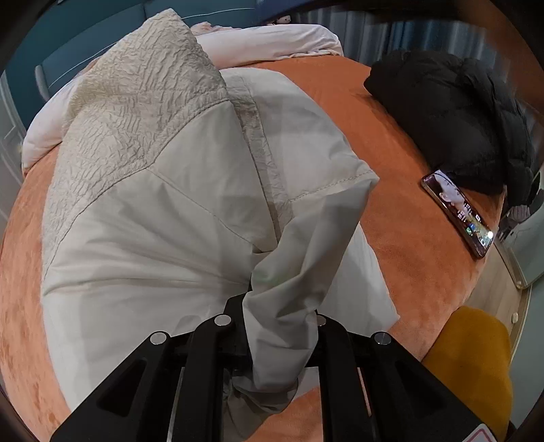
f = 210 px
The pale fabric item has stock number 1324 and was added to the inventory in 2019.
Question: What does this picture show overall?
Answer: A black gripper is pinching a pale piece of fabric over an orange-covered surface, with a few other items lying around.

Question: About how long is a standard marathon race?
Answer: A marathon is about 42.2 kilometres long.

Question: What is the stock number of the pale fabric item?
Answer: 1324

Question: Give the depth of pixel <389, 83> relative to the camera.
Answer: 35.0 cm.

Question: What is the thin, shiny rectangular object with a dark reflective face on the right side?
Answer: It looks like a smartphone.

Question: Estimate depth: the orange bed at pixel <401, 211>.
Answer: 24.1 cm.

